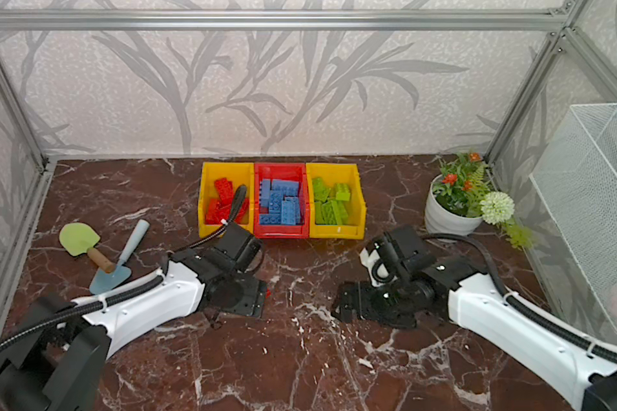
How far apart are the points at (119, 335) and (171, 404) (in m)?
0.404
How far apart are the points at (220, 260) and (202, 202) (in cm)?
34.9
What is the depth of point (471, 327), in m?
0.578
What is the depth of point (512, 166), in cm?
120.1
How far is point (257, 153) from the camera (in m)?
1.259
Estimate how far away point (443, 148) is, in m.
1.261
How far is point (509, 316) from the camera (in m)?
0.531
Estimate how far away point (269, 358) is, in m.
0.898
